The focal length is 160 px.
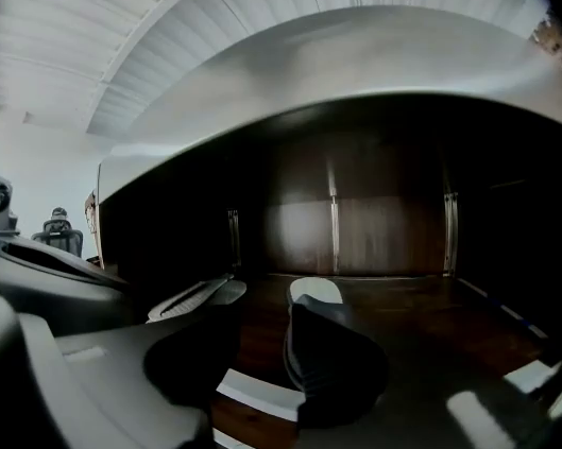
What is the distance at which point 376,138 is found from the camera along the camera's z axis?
0.10m

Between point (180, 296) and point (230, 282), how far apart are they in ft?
0.51

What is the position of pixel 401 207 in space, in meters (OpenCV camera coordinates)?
(0.344, -0.049, 0.409)

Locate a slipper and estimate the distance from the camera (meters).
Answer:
(314, 290), 0.288 meters

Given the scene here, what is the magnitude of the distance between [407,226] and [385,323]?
0.999 ft

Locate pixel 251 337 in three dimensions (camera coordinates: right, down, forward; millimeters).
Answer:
(-43, 175, 215)

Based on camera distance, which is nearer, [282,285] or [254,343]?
[254,343]

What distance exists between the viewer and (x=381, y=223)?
428mm

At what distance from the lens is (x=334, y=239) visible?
472mm

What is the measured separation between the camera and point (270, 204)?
21.06 inches

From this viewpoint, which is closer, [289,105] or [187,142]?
[289,105]

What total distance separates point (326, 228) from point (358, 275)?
0.560ft

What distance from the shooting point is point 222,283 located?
38.2 cm

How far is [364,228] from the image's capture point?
44.3cm

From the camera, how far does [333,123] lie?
3.11 inches

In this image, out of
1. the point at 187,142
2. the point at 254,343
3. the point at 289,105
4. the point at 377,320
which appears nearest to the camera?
the point at 289,105

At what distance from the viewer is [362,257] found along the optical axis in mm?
447

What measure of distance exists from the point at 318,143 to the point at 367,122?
0.04 m

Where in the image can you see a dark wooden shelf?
(405, 313)
